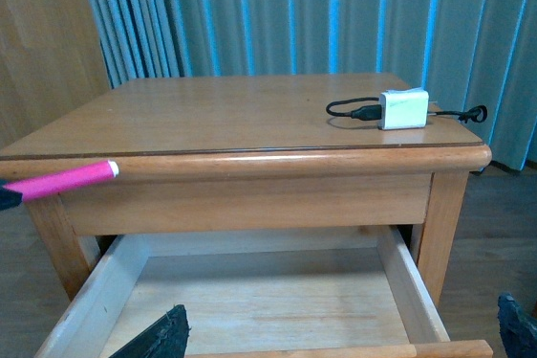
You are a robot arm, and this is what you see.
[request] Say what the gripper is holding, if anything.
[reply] nothing visible between the gripper's fingers
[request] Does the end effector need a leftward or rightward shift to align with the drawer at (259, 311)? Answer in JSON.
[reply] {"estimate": "left"}
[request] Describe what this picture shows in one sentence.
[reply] A wooden table with an open, empty drawer stands in front of a blue-green curtain, with a small white box-shaped device and black cables on the tabletop and a pink rod-like object at the left edge.
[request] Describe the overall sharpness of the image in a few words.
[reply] mostly sharp and clear
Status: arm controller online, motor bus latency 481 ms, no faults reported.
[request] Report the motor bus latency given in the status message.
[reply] 481 ms
